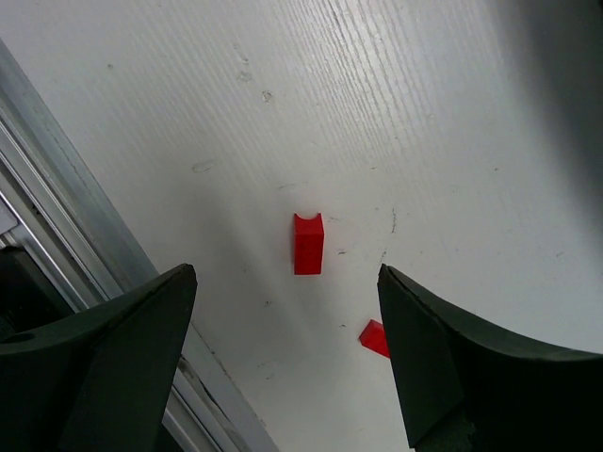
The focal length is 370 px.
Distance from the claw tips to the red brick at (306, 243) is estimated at 59 millimetres.
